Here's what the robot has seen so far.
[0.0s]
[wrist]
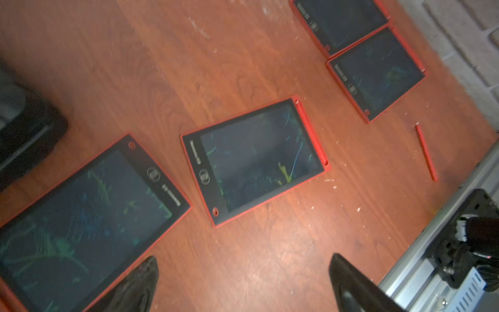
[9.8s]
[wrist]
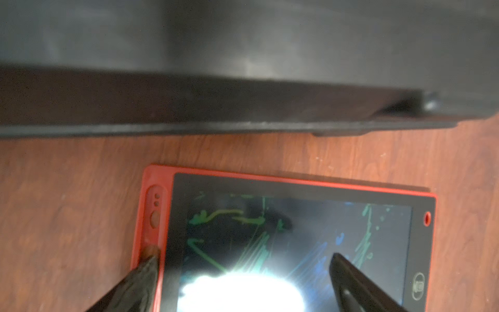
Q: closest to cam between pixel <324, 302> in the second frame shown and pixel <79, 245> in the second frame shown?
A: pixel <79, 245> in the second frame shown
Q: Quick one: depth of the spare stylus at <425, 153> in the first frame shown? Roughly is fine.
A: 35 cm
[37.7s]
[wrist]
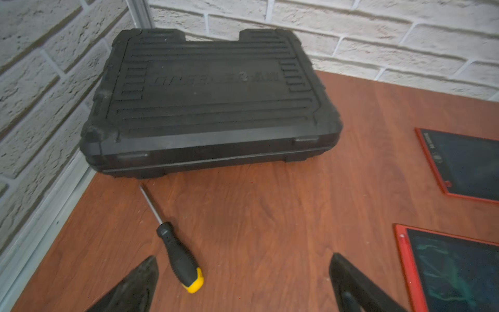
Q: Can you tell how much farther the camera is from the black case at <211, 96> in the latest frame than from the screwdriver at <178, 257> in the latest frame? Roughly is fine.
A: 6 cm
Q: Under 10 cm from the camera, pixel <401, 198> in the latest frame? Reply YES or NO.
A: NO
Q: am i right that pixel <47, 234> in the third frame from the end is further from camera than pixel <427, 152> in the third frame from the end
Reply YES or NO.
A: NO
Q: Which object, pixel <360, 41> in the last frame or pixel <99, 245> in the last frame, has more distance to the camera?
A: pixel <360, 41> in the last frame
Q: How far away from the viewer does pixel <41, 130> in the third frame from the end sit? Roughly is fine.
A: 21 cm
